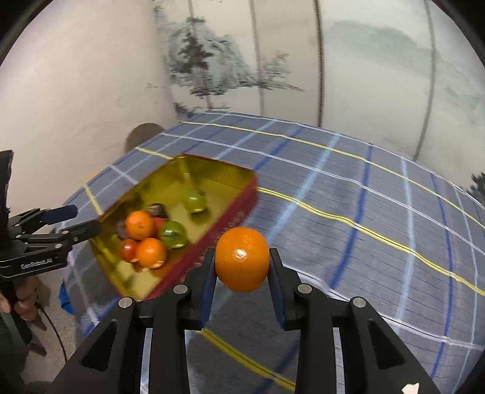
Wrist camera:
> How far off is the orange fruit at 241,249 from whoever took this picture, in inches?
3.9 in
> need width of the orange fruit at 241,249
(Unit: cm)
3.1 cm
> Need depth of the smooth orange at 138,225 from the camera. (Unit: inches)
8.2 in
